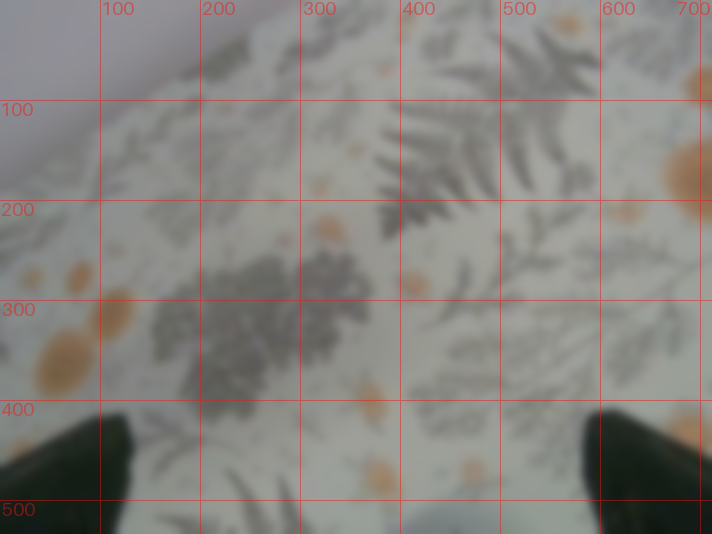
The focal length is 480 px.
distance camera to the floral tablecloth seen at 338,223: 27 centimeters.
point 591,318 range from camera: 22 centimeters.
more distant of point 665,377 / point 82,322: Point 82,322.
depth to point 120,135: 33 centimeters.
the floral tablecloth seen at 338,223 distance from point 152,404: 14 centimeters.
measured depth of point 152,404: 26 centimeters.
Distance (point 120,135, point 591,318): 32 centimeters.
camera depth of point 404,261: 25 centimeters.
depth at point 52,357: 28 centimeters.
